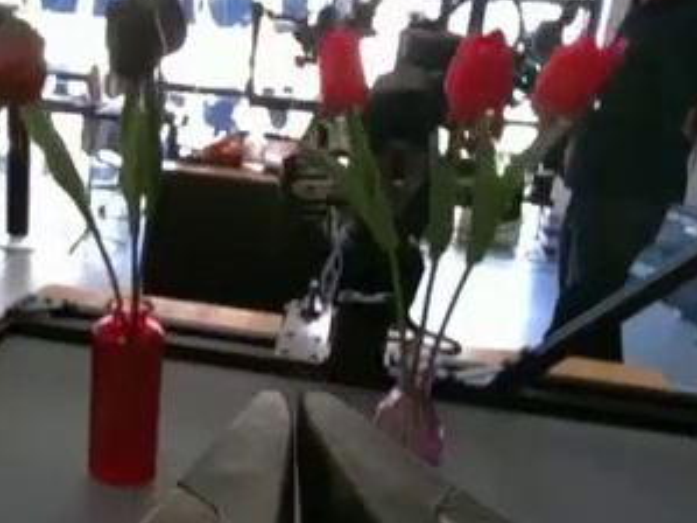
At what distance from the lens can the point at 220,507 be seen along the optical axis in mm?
68

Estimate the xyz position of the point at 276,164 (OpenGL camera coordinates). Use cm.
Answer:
(-20.7, 26.8, -211.3)

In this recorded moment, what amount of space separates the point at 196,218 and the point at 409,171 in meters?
1.42

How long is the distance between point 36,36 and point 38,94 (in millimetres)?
27

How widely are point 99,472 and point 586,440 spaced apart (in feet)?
1.45

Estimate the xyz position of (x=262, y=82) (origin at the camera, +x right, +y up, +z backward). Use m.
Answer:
(-0.512, 1.029, -4.396)

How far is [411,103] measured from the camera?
0.59 meters

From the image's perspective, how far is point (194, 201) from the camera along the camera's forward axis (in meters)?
1.93

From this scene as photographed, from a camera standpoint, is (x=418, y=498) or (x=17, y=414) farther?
(x=17, y=414)

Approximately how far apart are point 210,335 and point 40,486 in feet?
1.07

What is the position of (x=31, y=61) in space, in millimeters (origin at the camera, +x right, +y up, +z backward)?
(-148, 94, -338)

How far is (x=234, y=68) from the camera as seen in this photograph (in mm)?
4508

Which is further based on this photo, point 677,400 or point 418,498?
point 677,400

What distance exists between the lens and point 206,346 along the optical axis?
0.77 metres

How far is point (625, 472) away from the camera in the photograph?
2.205 feet

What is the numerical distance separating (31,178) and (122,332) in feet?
12.01

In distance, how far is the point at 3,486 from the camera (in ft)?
1.61

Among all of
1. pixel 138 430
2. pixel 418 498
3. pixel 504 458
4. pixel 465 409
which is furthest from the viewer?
pixel 465 409

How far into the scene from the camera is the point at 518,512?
0.58 m

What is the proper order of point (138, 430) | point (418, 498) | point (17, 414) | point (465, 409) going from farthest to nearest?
point (465, 409) → point (17, 414) → point (138, 430) → point (418, 498)

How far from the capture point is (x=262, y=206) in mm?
1906

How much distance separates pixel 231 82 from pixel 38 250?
1.54 m

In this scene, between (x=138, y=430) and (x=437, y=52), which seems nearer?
(x=138, y=430)
